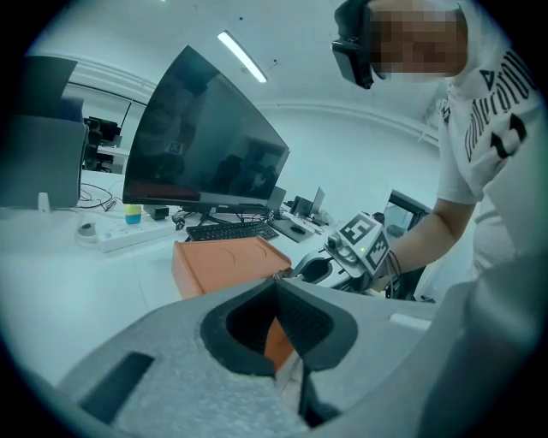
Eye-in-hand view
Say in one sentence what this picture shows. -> A gripper is held over a white desk with an orange box, a keyboard and a monitor on it, while a person in a white T-shirt stands to the right.
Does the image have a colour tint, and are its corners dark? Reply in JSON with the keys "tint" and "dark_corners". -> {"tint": "blue-green", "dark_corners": true}
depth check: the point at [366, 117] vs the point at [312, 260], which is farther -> The point at [366, 117].
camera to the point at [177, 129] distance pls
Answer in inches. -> Approx. 8.7 inches.
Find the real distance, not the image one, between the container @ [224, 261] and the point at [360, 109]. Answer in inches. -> Approx. 113.6 inches.
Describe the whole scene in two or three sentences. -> This is a wide-angle view of an office with white desks, computer screens and a bright ceiling light. An orange box sits in front of a keyboard and a dark curved monitor, with the black-lined jaws of a gripper in the foreground. On the right, a person with a headset and a white printed T-shirt stands by a second device that carries a black and white square marker.
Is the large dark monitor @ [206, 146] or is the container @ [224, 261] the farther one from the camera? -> The large dark monitor.
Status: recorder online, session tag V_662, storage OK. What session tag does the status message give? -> The session tag is V_662.
